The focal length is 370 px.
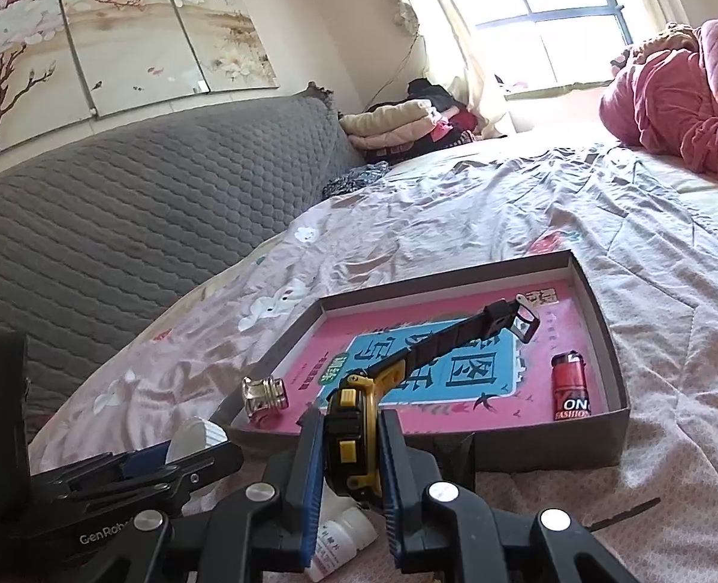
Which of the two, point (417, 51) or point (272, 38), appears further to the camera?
point (417, 51)

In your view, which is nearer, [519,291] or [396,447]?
[396,447]

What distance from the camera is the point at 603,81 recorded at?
2.011 m

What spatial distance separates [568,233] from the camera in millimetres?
433

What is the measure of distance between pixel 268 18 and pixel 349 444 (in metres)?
2.608

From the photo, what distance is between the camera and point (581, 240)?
0.400 metres

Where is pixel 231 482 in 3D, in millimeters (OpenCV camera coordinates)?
(-101, 150, 251)

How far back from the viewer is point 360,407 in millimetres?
109

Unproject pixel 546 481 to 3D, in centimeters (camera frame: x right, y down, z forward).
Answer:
(10.2, 10.0, 16.0)

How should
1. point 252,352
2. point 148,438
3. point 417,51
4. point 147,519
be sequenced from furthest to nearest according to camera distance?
point 417,51 → point 252,352 → point 148,438 → point 147,519

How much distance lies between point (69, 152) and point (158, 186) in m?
0.297

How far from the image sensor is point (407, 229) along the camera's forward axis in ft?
2.253

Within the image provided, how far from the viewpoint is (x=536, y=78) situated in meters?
2.701

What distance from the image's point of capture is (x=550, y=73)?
8.596 feet

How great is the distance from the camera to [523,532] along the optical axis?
0.195 feet

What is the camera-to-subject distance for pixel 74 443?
0.357 m

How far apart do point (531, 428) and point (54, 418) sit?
0.696m

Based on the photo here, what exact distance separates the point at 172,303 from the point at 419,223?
643 millimetres

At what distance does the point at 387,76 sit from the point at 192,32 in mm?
1668

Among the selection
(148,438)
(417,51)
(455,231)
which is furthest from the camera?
(417,51)

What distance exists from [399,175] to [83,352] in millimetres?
1279

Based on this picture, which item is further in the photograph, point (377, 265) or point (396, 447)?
point (377, 265)

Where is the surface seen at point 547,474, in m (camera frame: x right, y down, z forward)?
(0.104, 0.097, 0.163)
